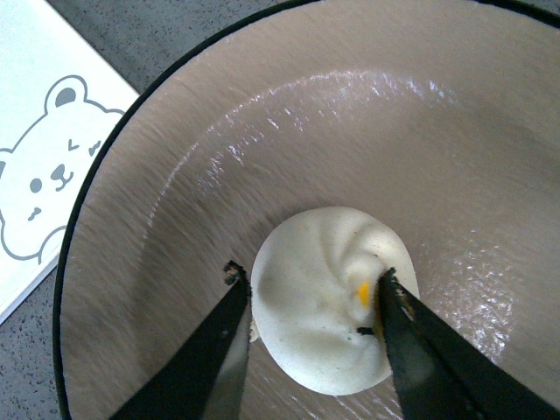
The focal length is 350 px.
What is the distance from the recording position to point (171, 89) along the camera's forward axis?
0.14 metres

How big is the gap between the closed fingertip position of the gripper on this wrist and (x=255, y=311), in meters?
0.02

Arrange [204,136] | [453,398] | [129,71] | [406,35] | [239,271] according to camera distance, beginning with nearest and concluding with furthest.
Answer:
[453,398] < [239,271] < [406,35] < [204,136] < [129,71]

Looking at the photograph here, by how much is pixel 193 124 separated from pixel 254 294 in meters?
0.08

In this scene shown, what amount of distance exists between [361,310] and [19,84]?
26.4cm

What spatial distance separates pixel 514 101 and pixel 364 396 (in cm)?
10.9

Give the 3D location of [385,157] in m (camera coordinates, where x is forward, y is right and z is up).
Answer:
(0.134, 0.041, 0.022)

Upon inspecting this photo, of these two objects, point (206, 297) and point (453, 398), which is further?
point (206, 297)

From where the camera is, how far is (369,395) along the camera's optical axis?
4.37 inches

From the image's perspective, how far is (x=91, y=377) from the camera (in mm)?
122

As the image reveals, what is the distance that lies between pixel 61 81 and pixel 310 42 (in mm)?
177

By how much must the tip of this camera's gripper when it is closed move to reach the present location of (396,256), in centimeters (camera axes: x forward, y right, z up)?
(0.4, 2.7, 0.9)

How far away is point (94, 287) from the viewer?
0.428ft

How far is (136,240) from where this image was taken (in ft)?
0.45

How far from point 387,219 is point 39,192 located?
0.20 meters

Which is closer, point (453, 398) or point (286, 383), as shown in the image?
point (453, 398)

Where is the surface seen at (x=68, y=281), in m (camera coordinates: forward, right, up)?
(0.128, -0.078, -0.025)

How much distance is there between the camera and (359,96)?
0.14 meters

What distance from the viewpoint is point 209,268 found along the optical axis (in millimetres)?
142

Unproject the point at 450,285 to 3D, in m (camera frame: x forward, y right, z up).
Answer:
(0.118, 0.058, -0.024)

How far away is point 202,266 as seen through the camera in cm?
14.2

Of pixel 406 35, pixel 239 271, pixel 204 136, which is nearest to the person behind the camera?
pixel 239 271

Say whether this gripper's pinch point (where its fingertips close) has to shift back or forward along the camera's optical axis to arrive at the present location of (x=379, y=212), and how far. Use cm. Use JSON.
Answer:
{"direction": "forward", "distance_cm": 2.8}

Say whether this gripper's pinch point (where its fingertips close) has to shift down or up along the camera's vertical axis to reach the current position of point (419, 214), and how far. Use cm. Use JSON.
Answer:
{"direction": "up", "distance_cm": 2.1}

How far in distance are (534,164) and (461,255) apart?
0.04 m

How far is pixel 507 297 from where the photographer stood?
0.373 feet
